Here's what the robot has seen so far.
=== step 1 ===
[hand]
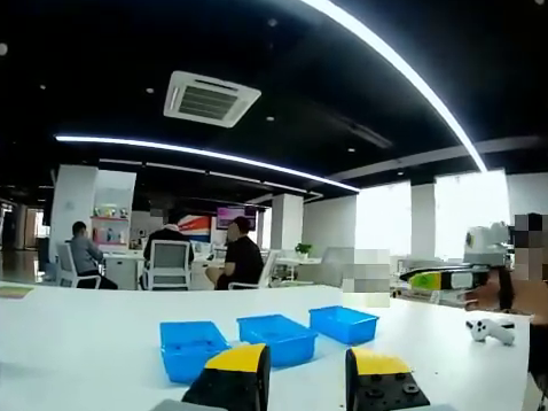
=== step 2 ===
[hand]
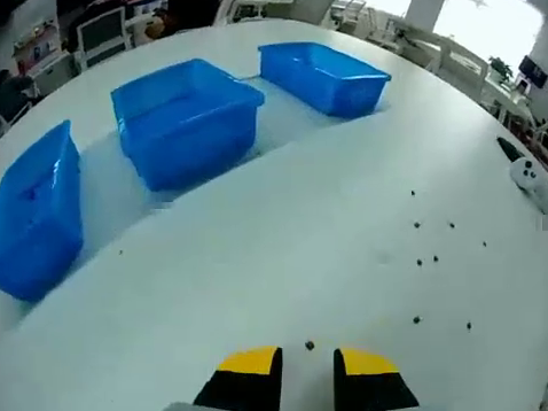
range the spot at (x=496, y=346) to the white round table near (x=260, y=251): 0.22 metres
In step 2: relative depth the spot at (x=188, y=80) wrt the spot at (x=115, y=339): 0.16 metres
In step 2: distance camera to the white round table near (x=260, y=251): 0.16 metres
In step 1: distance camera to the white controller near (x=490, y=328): 0.36 metres
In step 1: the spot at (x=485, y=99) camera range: 1.89 metres
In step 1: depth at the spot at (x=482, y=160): 3.02 metres
